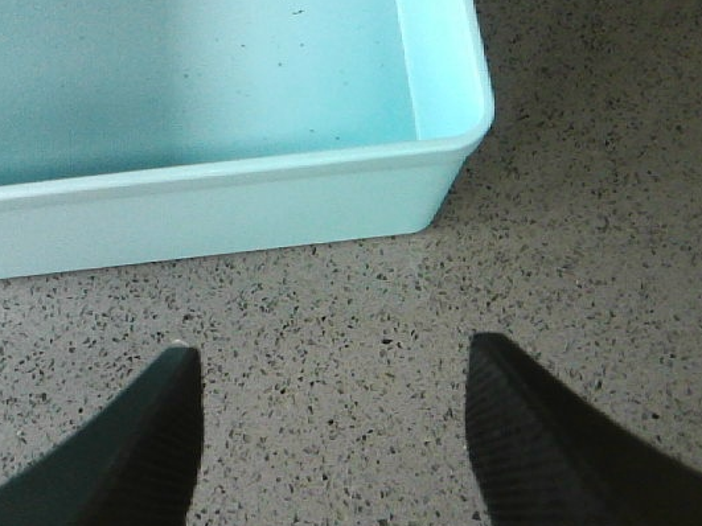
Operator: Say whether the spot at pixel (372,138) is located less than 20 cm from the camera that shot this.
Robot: no
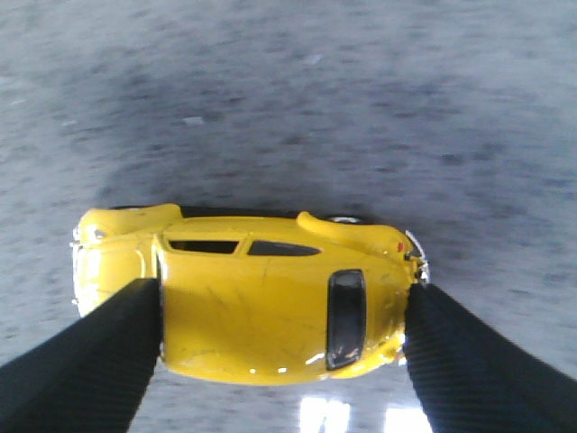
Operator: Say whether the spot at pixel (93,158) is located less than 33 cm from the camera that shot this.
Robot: yes
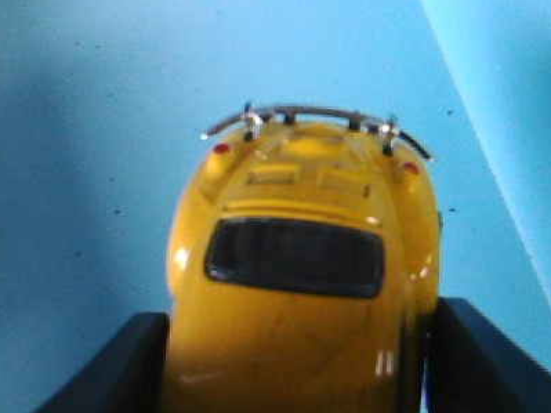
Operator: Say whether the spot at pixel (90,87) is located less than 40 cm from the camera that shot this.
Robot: yes
